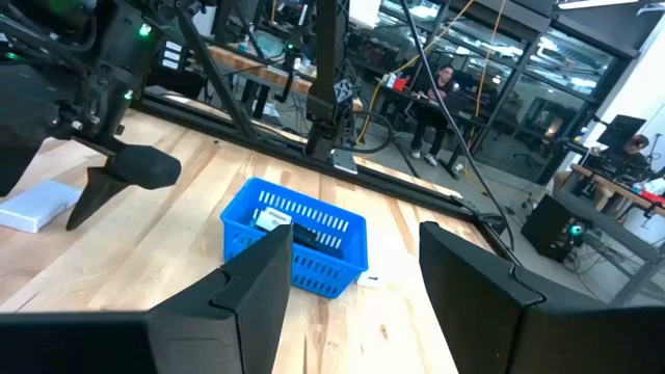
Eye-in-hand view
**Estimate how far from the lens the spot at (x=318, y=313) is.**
~33.7 cm

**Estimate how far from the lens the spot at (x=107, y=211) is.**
~35.2 cm

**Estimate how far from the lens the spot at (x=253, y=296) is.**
~6.7 cm

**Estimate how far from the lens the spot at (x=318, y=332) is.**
~31.5 cm

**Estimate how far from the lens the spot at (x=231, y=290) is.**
~6.5 cm

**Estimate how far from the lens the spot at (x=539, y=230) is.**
~315.5 cm

